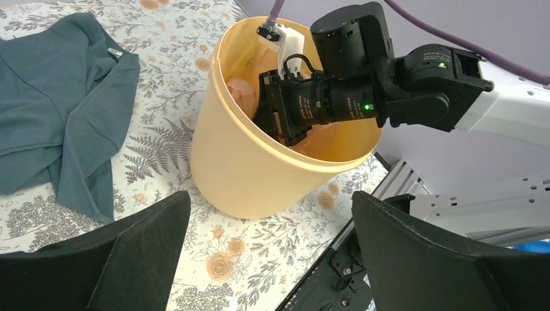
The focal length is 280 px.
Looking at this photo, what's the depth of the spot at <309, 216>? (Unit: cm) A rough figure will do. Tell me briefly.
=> It's about 55cm away.
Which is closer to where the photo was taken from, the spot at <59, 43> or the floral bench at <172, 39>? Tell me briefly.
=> The spot at <59, 43>, I think.
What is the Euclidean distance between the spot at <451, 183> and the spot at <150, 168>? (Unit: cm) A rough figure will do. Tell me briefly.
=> Somewhere around 72cm.
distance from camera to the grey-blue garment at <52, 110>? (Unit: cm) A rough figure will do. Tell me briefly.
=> That's 39cm.
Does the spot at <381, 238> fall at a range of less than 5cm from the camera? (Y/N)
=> N
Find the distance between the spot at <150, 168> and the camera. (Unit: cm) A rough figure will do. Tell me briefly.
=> Maybe 46cm.
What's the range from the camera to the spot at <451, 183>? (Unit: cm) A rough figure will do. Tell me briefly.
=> It's 72cm away.
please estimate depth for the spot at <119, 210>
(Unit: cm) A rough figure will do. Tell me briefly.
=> Approximately 41cm.
